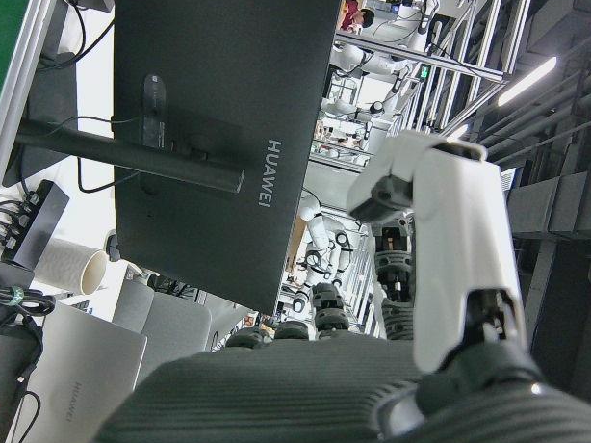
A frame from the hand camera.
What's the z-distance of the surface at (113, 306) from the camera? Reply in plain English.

The depth of the surface at (113, 306) is 115.2 cm.

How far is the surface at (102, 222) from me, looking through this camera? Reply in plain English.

In this image, the depth of the surface at (102, 222) is roughly 98.3 cm.

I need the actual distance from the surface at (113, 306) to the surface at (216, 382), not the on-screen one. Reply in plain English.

Between the surface at (113, 306) and the surface at (216, 382), the distance is 109.6 cm.

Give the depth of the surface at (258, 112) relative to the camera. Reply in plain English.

The surface at (258, 112) has a depth from the camera of 63.0 cm.

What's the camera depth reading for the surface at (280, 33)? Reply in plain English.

The camera sees the surface at (280, 33) at a depth of 58.0 cm.

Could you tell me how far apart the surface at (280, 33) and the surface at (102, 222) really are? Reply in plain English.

Going straight from the surface at (280, 33) to the surface at (102, 222) covers 62.1 cm.

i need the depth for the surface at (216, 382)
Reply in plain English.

Along the camera's viewing axis, the surface at (216, 382) is 16.2 cm out.

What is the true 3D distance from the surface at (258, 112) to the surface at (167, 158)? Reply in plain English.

The distance from the surface at (258, 112) to the surface at (167, 158) is 14.1 cm.

